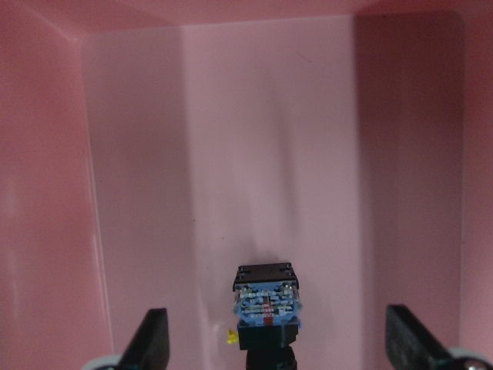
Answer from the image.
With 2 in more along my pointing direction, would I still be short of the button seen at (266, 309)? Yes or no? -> No.
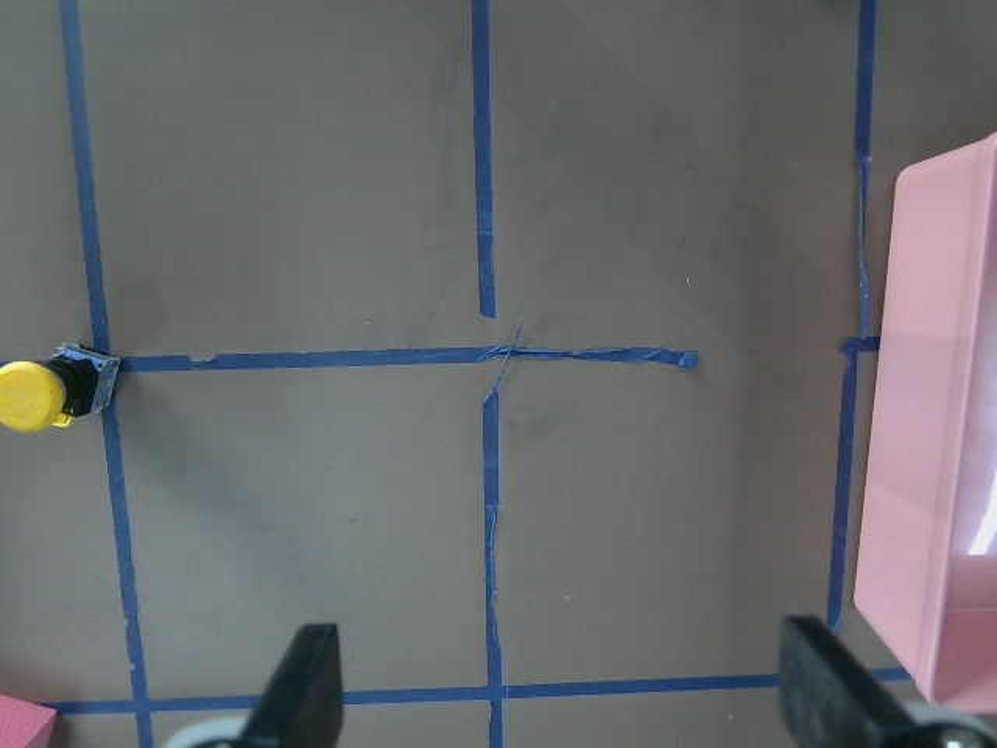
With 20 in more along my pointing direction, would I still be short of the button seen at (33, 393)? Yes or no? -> No.
